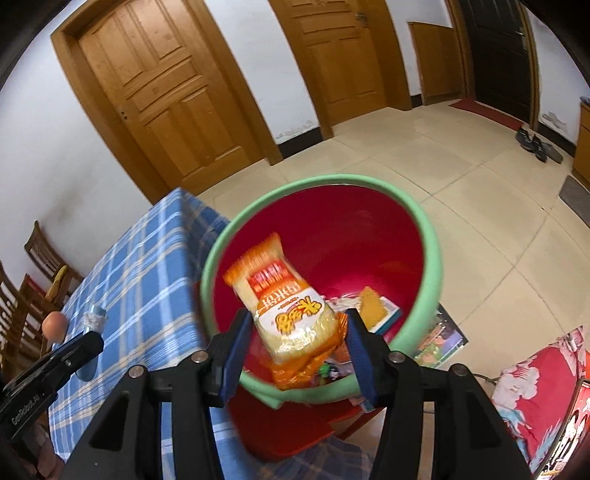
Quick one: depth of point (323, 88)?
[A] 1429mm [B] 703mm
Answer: A
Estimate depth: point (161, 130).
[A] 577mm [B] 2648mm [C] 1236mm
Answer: C
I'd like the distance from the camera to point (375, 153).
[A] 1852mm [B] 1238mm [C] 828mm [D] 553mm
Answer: B
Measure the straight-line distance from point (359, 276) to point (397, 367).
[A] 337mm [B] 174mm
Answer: A
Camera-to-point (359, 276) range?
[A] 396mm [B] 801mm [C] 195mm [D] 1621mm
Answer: A
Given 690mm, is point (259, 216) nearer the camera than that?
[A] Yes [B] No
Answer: A
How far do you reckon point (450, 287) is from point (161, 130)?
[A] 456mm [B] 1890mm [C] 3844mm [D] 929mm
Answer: B
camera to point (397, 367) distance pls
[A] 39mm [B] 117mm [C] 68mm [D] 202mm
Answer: C
